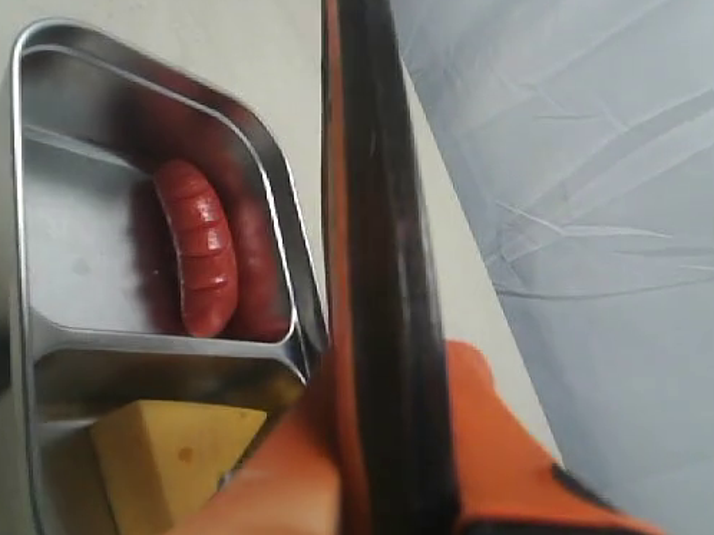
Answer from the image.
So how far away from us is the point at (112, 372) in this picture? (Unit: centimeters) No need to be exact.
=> 27 cm or so.
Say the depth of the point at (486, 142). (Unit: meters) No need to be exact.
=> I'd say 0.78 m.
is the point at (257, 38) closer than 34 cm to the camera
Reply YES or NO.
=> NO.
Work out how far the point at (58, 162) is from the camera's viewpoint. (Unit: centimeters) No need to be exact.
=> Depth: 33 cm.
